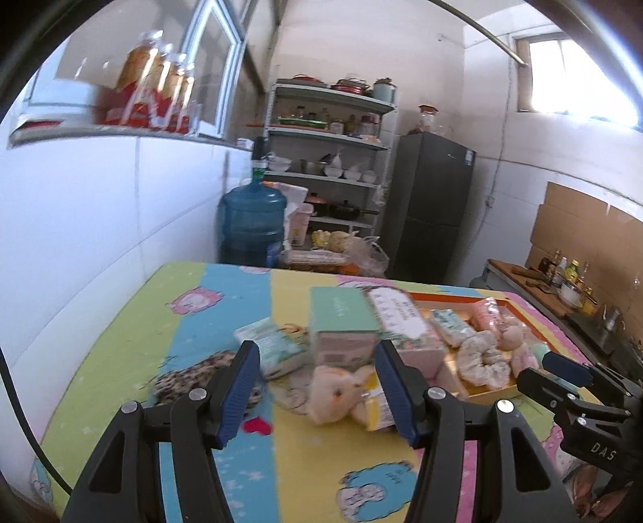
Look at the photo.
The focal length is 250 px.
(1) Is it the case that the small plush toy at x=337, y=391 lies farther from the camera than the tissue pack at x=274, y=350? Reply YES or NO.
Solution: NO.
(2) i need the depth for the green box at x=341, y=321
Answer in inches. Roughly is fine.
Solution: 10 inches.
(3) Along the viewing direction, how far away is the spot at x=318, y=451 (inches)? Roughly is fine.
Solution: 7 inches.
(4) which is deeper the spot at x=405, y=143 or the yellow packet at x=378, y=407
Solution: The spot at x=405, y=143.
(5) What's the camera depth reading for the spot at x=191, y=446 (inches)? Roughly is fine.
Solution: 2 inches.
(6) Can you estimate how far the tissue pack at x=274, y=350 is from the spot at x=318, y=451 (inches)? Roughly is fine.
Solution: 4 inches.
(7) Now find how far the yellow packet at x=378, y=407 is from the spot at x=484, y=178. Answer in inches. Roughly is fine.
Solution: 91 inches.
